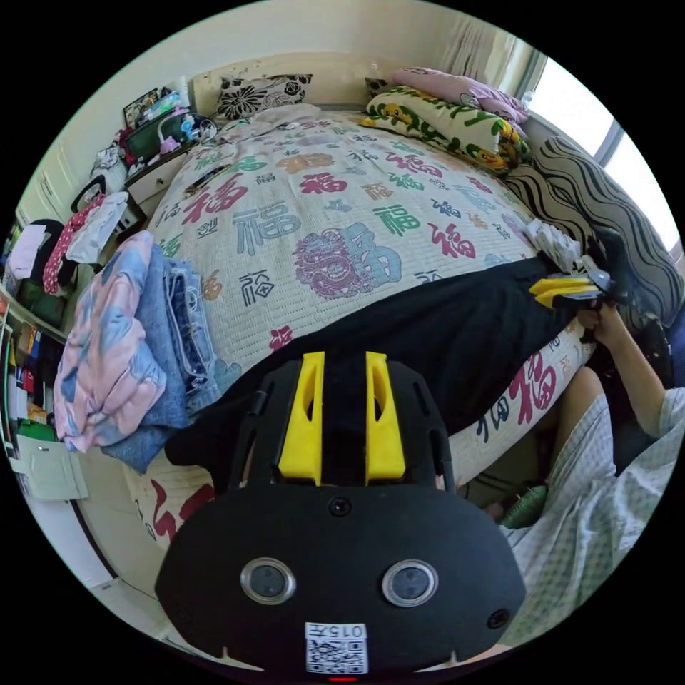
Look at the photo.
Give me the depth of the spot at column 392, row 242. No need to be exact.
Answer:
About 409 millimetres
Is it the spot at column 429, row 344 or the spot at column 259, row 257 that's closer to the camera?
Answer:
The spot at column 429, row 344
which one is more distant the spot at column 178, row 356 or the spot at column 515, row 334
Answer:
The spot at column 515, row 334
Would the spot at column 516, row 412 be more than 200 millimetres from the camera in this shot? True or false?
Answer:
True
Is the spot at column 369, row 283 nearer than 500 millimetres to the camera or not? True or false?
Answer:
True
